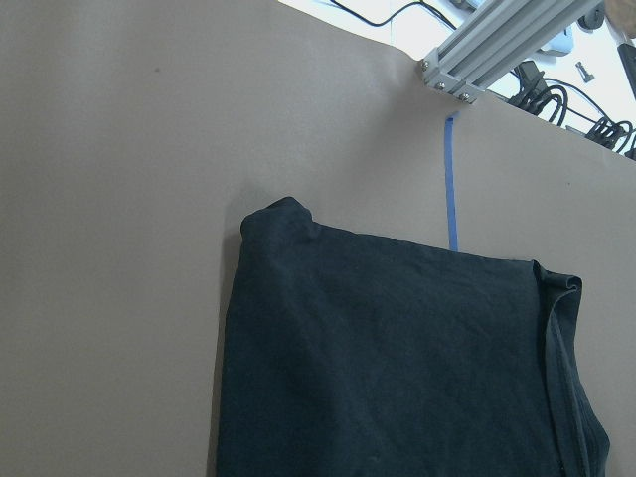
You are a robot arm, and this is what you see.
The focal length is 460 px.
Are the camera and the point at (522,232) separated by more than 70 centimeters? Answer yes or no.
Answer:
no
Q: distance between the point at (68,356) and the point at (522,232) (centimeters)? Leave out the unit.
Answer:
42.0
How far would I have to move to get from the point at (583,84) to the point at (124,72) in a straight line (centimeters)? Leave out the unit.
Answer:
83.2
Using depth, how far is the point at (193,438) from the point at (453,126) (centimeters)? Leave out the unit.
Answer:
37.6
